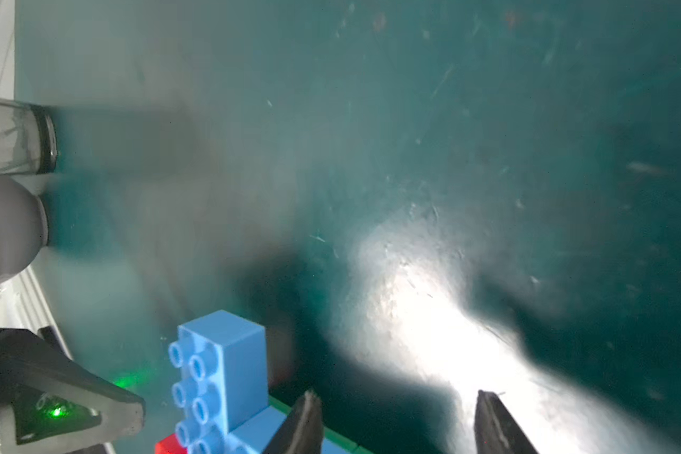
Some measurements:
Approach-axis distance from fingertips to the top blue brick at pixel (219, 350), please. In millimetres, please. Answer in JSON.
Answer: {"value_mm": 34}
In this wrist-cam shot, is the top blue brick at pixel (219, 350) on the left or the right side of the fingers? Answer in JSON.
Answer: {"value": "left"}
